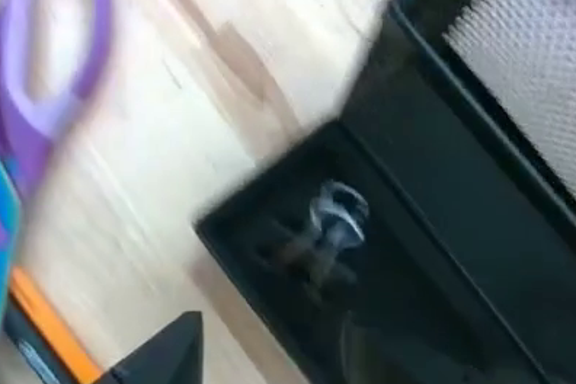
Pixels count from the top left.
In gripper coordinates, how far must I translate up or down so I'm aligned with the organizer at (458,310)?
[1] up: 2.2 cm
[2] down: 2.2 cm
[2]
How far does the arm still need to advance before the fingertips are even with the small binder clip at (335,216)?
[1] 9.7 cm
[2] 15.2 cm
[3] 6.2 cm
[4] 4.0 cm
[3]
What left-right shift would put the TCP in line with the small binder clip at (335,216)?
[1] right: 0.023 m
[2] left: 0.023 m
[1]
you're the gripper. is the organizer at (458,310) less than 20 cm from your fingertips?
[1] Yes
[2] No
[1]
